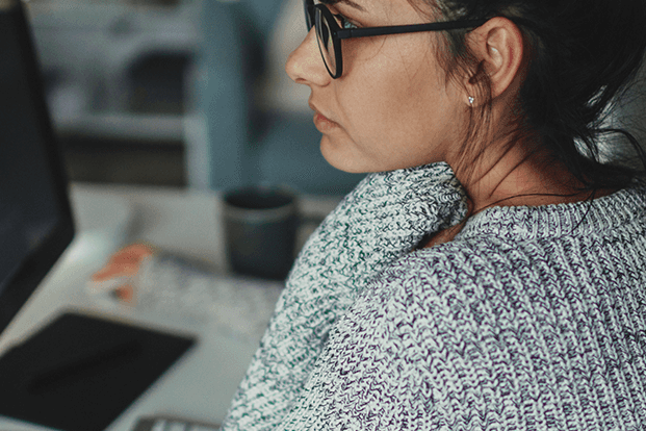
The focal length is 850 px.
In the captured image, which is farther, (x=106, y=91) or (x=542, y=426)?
(x=106, y=91)

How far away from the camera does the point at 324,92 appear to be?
792mm

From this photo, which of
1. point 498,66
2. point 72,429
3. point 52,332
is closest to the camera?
point 498,66

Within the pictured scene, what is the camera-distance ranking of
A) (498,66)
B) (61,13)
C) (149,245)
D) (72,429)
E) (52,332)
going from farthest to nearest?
(61,13), (149,245), (52,332), (72,429), (498,66)

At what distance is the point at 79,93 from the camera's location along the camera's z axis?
388 cm

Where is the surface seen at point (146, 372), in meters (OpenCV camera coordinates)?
(-0.21, 0.18, 1.00)

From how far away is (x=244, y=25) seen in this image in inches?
108

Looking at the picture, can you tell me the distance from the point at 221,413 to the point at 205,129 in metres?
1.76

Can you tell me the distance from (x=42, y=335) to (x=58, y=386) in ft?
0.40

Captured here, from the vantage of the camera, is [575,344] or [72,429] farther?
[72,429]

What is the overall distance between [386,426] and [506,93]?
0.97ft

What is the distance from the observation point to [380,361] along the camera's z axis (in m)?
0.58

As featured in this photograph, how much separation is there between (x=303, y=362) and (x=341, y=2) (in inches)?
12.3

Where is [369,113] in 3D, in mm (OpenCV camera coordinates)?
(41, -88, 758)

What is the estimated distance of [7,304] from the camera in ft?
2.89

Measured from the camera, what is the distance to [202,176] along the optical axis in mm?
3098

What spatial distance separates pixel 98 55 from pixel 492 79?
3503 millimetres

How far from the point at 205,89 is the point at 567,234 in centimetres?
205

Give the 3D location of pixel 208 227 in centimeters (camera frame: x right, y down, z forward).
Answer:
(-19, 2, 141)

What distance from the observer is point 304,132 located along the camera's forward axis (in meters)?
2.58

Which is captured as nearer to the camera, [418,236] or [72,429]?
[418,236]

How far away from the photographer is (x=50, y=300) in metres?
1.16

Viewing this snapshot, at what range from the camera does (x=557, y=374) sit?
587 millimetres
